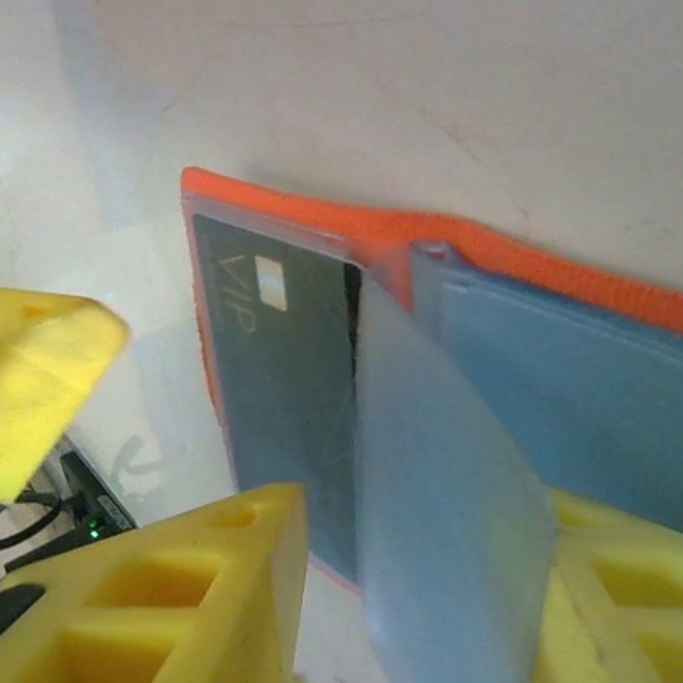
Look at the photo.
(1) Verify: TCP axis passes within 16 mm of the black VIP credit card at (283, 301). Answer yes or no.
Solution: no
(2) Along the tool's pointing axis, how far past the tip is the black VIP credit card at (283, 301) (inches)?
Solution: approximately 2.0 in
